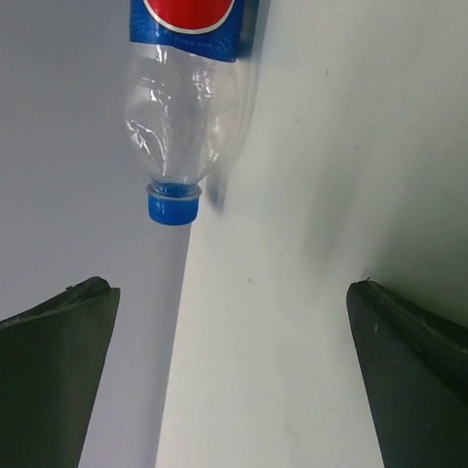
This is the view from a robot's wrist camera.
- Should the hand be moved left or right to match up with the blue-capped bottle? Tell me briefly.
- In the photo, the blue-capped bottle is found to the left of the gripper.
